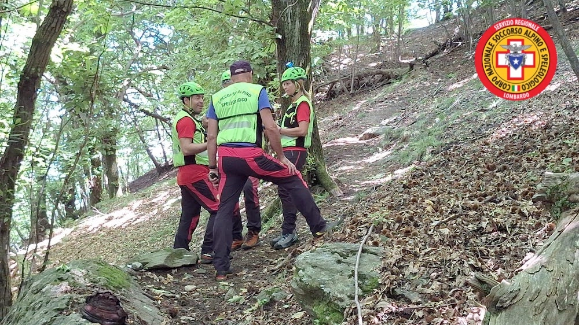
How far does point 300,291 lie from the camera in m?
3.37

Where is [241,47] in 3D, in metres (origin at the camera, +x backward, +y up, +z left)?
(-7.68, 2.14, 0.88)

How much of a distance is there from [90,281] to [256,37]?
4.77 metres

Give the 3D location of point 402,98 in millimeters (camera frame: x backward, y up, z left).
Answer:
(-13266, 2063, -3599)

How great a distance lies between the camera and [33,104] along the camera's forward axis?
4.52 m

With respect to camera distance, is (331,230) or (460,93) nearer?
(331,230)

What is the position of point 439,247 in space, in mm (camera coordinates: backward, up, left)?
(-3594, -739, -1301)

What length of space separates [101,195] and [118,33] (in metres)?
7.43

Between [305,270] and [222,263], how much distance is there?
156cm

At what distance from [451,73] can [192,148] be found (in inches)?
418

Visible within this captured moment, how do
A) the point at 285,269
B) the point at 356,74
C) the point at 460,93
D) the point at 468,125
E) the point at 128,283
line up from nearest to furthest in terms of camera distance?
the point at 128,283, the point at 285,269, the point at 468,125, the point at 460,93, the point at 356,74

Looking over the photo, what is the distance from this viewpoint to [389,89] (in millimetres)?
14555

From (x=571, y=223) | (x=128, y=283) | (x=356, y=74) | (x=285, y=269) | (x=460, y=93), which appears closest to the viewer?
(x=571, y=223)

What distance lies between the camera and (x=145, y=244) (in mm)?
10180

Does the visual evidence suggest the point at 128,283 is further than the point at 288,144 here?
No

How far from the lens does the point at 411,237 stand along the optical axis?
155 inches

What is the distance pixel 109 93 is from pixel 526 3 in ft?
47.1

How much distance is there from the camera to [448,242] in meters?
3.67

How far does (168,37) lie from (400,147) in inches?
423

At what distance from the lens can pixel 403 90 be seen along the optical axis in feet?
45.6

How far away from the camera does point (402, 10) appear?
1560 cm

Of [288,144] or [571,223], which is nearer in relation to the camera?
[571,223]

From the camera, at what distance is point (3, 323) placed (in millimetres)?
3500
